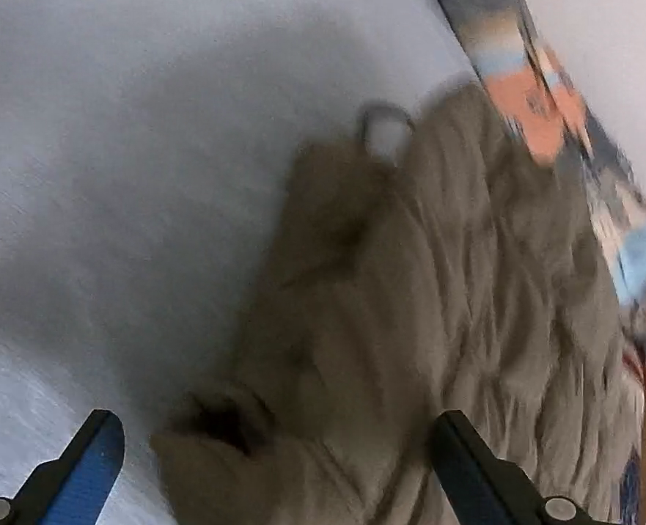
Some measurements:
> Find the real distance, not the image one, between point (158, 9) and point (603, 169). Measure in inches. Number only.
36.6
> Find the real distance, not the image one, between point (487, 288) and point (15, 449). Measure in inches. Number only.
7.9
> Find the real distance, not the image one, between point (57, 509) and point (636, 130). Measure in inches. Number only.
56.5
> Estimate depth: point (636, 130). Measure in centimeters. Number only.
103.6
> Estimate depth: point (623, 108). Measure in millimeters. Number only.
1012
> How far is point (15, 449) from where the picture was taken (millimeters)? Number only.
117
